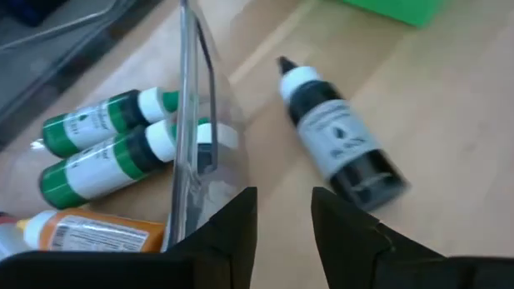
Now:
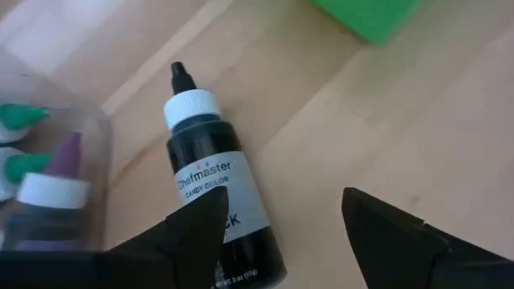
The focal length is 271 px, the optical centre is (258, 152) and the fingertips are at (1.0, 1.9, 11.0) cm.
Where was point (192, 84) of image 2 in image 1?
[294, 65]
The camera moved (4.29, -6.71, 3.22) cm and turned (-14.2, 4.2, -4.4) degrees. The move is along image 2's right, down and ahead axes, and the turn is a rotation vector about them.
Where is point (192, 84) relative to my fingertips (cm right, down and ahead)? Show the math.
In image 1: (294, 65)
Lens distortion: small
With the camera's turn undone = (294, 65) rotated by (14.2, -4.2, 4.4) degrees = (287, -13)
Parallax in y = -13 - 84 = -97 px
Pixels from centre = -13 - 152 = -165 px
Depth = (focal length * move down - pixels from centre * move ahead) / parallax = (271 * (-6.71) - (-165) * 3.22) / (-97) = (-1818.41 - (-531.3)) / (-97) = -1287.11 / (-97) = 13.3 cm
Right of the camera = (x - centre x) * depth / focal length = (192 - 258) * 13.3 / 271 = -3.2 cm
Down from the camera = (y - centre y) * depth / focal length = (84 - 152) * 13.3 / 271 = -3.3 cm
From the fingertips = (right, down, depth) - fingertips = (-3.2, -3.3, 13.3) - (1.0, 1.9, 11.0) = (-4.2, -5.2, 2.3) cm
Between the fingers? no
